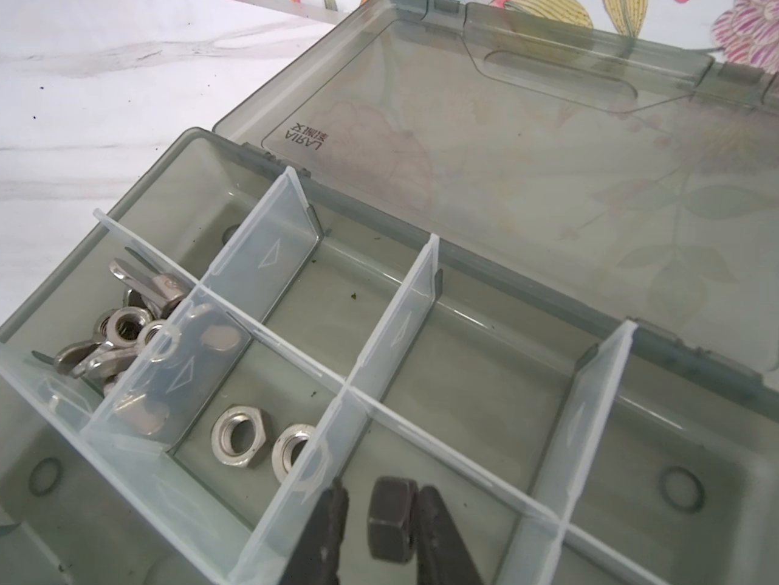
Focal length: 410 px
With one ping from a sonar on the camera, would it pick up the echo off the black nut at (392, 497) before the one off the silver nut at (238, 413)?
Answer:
yes
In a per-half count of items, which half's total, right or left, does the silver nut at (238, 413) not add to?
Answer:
right
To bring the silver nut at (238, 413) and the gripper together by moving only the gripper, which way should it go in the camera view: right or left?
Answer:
left
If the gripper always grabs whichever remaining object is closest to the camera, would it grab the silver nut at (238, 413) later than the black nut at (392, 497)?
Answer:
yes
